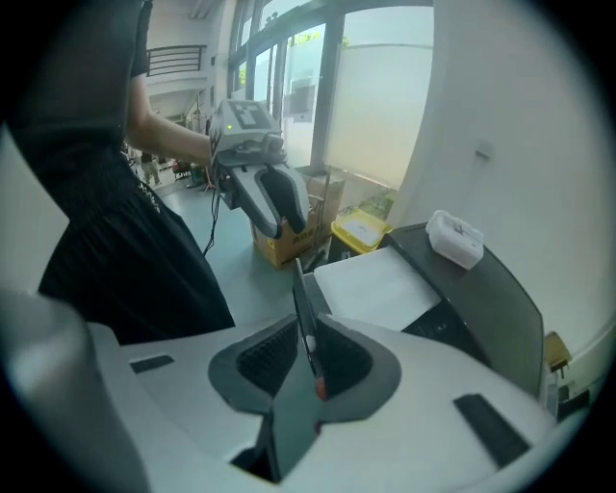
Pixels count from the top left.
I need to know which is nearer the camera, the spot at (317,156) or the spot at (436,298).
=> the spot at (436,298)
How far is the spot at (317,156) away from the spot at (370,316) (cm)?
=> 165.5 centimeters
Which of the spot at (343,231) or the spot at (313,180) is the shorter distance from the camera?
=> the spot at (343,231)
